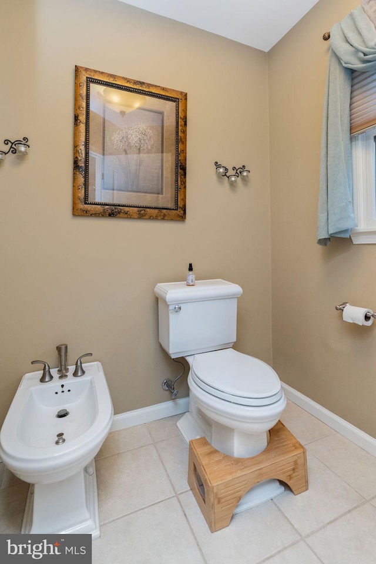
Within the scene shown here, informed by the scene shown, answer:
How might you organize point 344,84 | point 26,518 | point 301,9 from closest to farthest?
point 26,518
point 344,84
point 301,9

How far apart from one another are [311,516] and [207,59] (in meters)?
2.52

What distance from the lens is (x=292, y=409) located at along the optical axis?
5.77 ft

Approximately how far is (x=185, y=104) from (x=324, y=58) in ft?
2.69

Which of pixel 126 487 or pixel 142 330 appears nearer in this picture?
pixel 126 487

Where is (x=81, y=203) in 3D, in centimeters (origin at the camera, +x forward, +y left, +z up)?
(144, 58, 43)

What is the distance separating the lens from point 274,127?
74.6 inches

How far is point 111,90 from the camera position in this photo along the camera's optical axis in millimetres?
1474

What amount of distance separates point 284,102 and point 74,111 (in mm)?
1357

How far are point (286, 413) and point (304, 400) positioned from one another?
0.48ft

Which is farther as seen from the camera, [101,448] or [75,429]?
[101,448]

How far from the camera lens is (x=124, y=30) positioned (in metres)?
1.52

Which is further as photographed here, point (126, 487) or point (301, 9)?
point (301, 9)

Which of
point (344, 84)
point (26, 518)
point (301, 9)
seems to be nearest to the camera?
point (26, 518)

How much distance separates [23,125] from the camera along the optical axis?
1331 mm

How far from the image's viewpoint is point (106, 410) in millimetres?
1022

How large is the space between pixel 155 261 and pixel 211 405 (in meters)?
0.89

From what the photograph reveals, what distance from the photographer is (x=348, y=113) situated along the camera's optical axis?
52.7 inches

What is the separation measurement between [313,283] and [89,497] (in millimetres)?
1596

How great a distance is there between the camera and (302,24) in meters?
1.64

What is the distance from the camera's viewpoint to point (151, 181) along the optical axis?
62.1 inches

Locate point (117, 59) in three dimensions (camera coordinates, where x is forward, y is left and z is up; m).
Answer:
(1.51, 0.40, 1.27)

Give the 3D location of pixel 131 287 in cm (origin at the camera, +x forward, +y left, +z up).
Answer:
(159, 34, -3)
